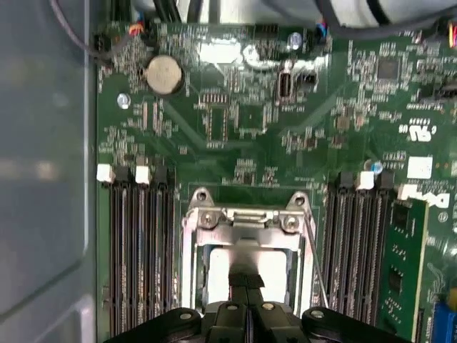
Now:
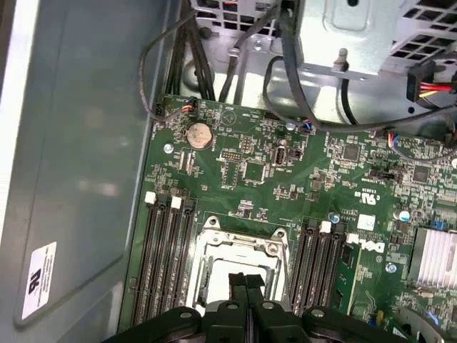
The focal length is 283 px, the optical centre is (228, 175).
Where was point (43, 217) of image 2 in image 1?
out of view
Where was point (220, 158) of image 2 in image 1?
[199, 104]
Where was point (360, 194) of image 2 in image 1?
[407, 129]
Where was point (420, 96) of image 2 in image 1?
out of view
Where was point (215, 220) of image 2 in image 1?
[204, 193]
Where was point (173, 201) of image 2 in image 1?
[139, 174]
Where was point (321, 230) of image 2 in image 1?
[360, 186]
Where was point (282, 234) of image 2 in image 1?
[302, 200]
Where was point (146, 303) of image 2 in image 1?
[128, 318]
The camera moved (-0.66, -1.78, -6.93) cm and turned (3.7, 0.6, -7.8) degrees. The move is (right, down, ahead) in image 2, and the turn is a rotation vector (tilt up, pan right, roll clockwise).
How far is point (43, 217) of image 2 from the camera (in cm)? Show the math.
In image 1: out of view, so can't triangulate
Depth by eye ≈ 12.0 cm
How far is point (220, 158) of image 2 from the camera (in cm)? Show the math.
In image 1: (199, 104)
Lens distortion: small
Corrected for the turn = (199, 104) rotated by (-3.7, -0.6, 7.8) degrees = (205, 120)
Disparity in y = 120 - 158 = -38 px
Pixels from centre = 120 - 175 = -55 px
Depth = (focal length × move down - pixels from centre × move ahead) / disparity = (283 × (-1.78) - (-55) × (-6.93)) / (-38) = (-503.74 - 381.15) / (-38) = -884.89 / (-38) = 23.3 cm
